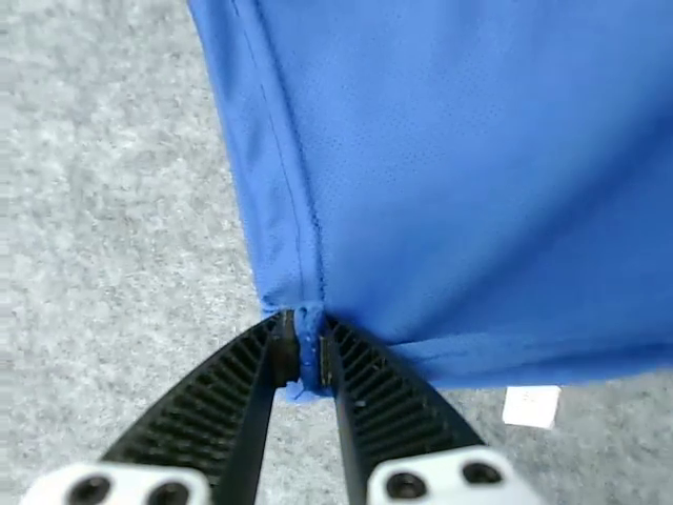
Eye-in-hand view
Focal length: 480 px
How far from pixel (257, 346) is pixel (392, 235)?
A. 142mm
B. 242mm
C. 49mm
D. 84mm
C. 49mm
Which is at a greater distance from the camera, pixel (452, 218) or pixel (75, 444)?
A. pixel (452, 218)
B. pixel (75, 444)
B. pixel (75, 444)
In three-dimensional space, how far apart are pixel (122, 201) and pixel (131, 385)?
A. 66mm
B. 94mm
A. 66mm
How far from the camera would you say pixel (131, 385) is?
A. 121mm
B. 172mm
B. 172mm
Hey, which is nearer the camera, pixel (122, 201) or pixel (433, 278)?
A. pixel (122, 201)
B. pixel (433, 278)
B. pixel (433, 278)
